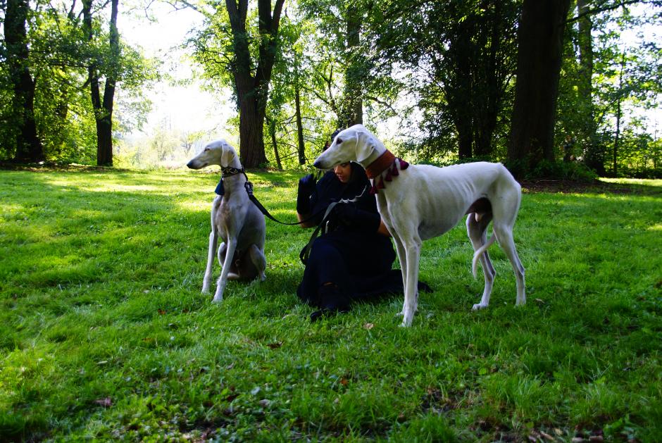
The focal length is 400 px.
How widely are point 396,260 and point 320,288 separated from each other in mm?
2120

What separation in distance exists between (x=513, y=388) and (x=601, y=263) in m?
3.48

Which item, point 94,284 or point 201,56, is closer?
point 94,284

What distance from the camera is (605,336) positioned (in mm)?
3088

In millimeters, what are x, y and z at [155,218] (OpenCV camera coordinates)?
(-3431, -55, 7836)

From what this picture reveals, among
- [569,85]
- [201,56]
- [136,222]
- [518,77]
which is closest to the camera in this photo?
[136,222]

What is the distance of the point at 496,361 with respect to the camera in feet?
9.01

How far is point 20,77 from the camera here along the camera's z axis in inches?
722

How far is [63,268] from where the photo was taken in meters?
4.92

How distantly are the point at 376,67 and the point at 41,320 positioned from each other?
14241 mm

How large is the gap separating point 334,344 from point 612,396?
5.85 feet

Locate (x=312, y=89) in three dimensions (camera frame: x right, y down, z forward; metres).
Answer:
(-1.28, -9.10, 27.58)

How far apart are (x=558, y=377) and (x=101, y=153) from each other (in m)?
24.2

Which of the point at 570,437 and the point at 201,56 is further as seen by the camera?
the point at 201,56

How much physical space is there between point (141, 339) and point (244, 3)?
63.0 ft

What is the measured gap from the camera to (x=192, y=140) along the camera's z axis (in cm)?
3284

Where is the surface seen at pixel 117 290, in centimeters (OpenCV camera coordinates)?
(-237, 77, 445)

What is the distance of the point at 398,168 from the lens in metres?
3.37

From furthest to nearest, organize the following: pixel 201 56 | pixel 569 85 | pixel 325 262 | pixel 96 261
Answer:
pixel 201 56 > pixel 569 85 > pixel 96 261 > pixel 325 262

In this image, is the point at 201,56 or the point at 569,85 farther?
the point at 201,56

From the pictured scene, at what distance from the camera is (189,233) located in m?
6.88

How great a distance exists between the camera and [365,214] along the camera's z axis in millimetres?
4223

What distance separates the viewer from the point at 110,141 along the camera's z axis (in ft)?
72.2
